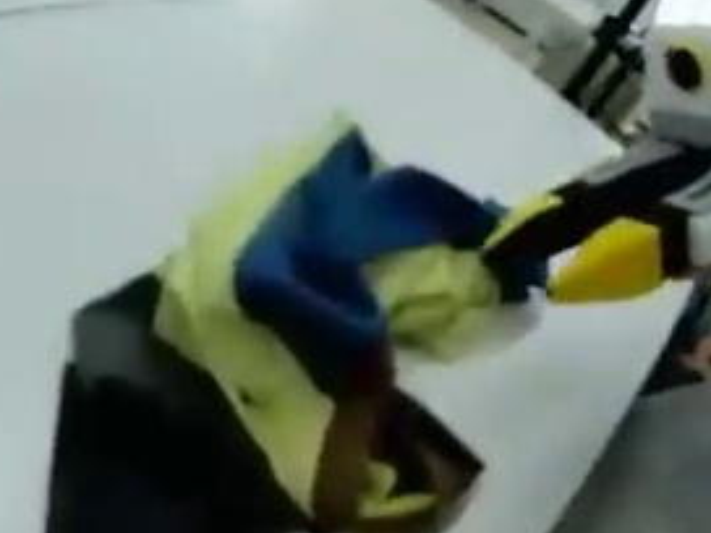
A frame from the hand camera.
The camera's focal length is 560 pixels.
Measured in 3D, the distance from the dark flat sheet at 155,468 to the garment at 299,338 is 75 millimetres.
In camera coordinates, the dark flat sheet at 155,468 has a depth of 191 millimetres.
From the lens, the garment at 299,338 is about 203 millimetres away.
